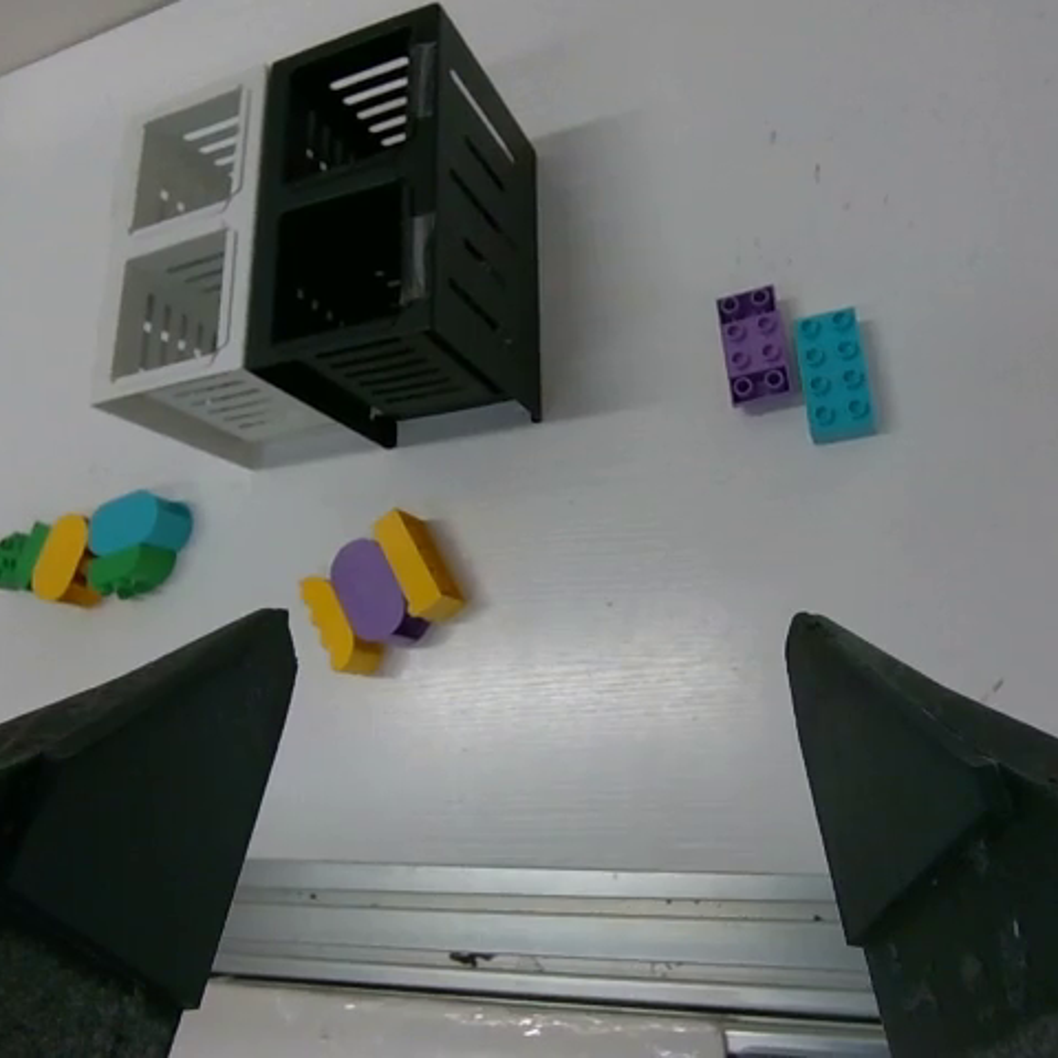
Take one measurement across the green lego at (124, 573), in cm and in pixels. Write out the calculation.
Physical size ≈ 5.6 cm
Edges: (91, 585), (175, 557)
Size in the image = √((175 − 91)² + (585 − 557)²) = 89 px
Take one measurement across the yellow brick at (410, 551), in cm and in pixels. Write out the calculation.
Physical size ≈ 6.9 cm
Edges: (390, 511), (444, 620)
Size in the image = √((444 − 390)² + (620 − 511)²) = 122 px
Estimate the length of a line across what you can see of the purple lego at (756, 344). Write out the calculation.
Physical size ≈ 3.4 cm
Edges: (723, 351), (788, 339)
Size in the image = √((788 − 723)² + (351 − 339)²) = 66 px
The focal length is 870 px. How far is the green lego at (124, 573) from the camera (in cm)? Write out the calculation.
Depth = focal length × physical size / size in the image = 870 × 5.6 / 89 = 54.7 cm
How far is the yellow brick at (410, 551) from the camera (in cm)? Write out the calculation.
Depth = focal length × physical size / size in the image = 870 × 6.9 / 122 = 49.2 cm
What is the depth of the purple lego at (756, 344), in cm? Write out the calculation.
Depth = focal length × physical size / size in the image = 870 × 3.4 / 66 = 44.8 cm
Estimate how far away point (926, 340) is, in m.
0.44
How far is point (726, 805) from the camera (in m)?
0.42
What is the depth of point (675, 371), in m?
0.49
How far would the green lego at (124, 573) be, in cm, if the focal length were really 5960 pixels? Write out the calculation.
Depth = focal length × physical size / size in the image = 5960 × 5.6 / 89 = 375.0 cm
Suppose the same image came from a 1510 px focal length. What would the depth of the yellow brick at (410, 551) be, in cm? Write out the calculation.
Depth = focal length × physical size / size in the image = 1510 × 6.9 / 122 = 85.4 cm
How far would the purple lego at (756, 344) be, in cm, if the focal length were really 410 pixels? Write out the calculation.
Depth = focal length × physical size / size in the image = 410 × 3.4 / 66 = 21.1 cm
